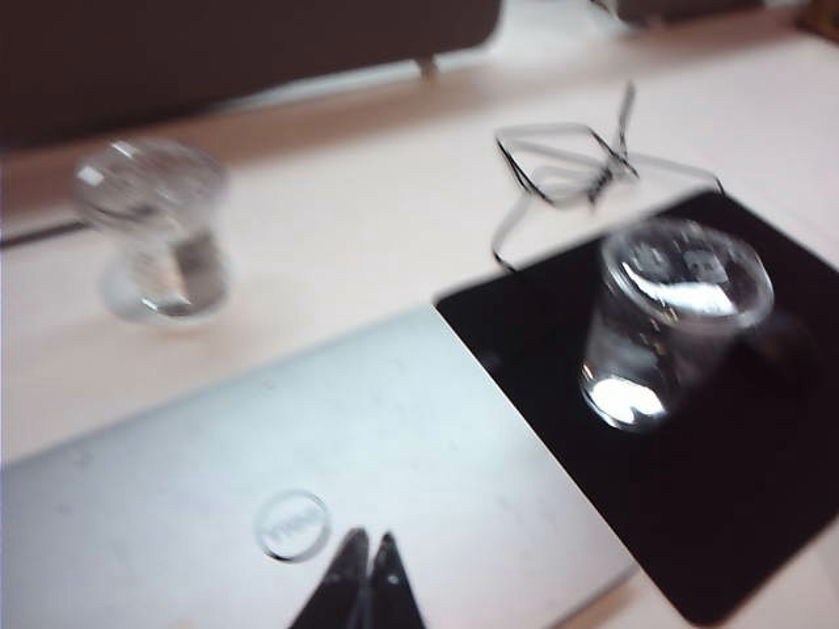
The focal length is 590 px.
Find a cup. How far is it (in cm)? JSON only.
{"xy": [686, 287], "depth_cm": 33.9}
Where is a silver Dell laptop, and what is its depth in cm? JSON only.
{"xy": [197, 514], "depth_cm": 33.9}
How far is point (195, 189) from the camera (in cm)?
39.7
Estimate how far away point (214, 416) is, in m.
0.382
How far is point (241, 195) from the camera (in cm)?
56.8
